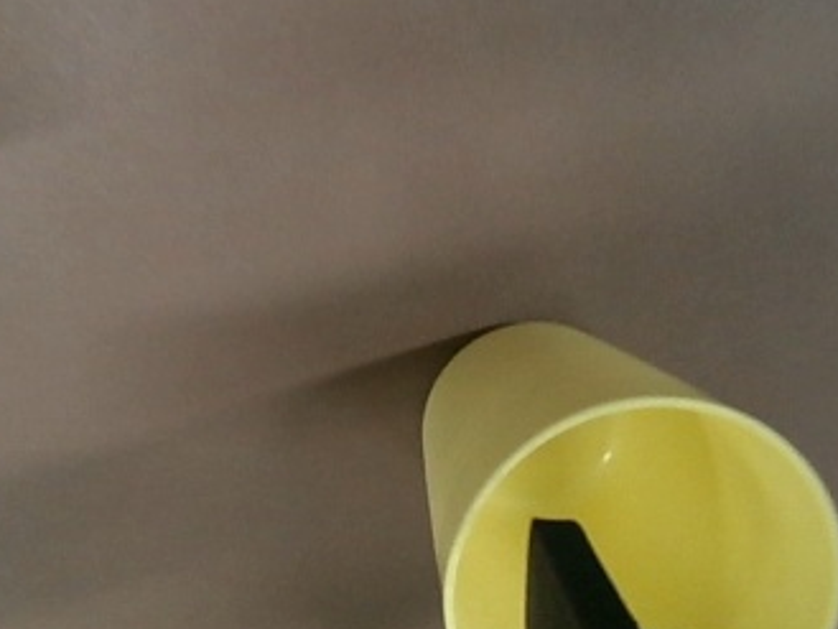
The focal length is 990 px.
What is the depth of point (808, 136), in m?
0.25
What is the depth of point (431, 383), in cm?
25.8
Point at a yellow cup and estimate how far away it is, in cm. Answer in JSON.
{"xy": [711, 523], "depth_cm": 21.4}
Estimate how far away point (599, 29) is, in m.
0.24
